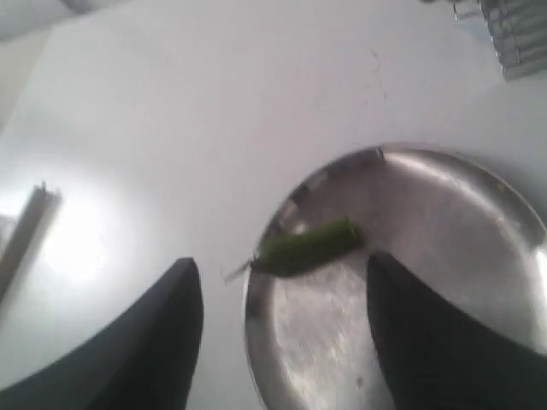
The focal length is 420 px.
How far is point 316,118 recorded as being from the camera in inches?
18.57

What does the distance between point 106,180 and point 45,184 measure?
0.581 ft

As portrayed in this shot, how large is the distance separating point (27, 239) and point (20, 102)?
0.463m

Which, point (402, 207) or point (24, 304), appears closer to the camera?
point (402, 207)

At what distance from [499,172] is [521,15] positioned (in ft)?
0.506

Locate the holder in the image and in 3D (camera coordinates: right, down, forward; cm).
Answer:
[513, 34], at (21.6, -13.7, 38.1)

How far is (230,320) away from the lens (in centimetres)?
42.2

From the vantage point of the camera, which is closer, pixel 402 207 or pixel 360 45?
pixel 402 207

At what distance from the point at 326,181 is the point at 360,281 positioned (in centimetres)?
10.1

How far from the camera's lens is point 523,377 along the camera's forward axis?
0.065m

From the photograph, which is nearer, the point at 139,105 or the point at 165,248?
the point at 165,248

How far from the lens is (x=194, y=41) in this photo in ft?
2.262

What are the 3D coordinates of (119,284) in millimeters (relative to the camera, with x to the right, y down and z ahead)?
(-193, 122, 534)

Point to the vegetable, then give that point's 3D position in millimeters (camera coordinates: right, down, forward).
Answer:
(308,246), at (33, 54, 382)

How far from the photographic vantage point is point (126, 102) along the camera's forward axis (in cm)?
72.5

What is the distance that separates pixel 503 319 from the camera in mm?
292

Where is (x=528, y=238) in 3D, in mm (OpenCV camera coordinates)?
(183, 37, 304)

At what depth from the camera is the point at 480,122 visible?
0.366 meters

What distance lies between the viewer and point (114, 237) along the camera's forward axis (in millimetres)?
582
